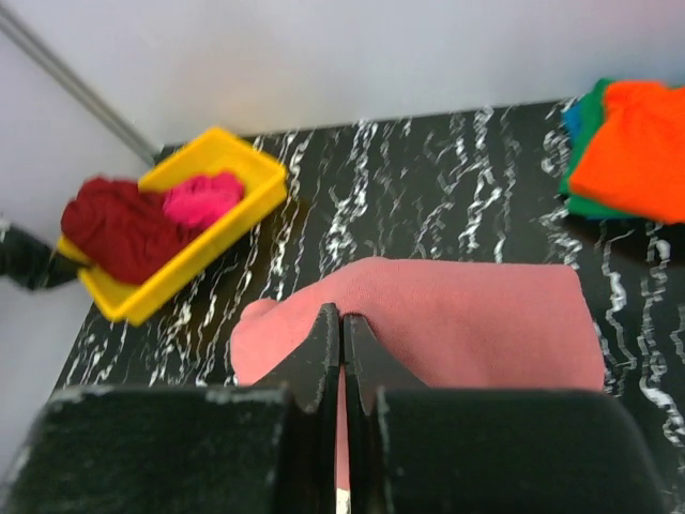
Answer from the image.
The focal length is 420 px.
Checking: how far is the point at 181,123 from my camera right now (inches)? Roughly is fine. Digits only.
36
Can you tell how far the point at 504,186 is from the camera (inches)? Roughly is fine. Digits only.
25
Please determine how far apart the point at 181,123 and the point at 471,26 are. (in inches) Roughly is fine. Digits only.
25
Who is nearer to the camera, the point at 286,145 or the point at 471,26?
point at 471,26
For this image, determine the depth of the point at 317,149. (in inches) Roughly is fine. Digits only.
32
Could you check if the point at 655,140 is closer to the camera than 10 inches?
no
Find the real distance, not the image one, between the point at 655,140 and the point at 286,145. (in inches) Roughly is fine. Digits only.
24
If I drew a straight line from the point at 117,250 to the point at 504,186, how long would it be (inches)? Roughly is fine. Digits only.
25
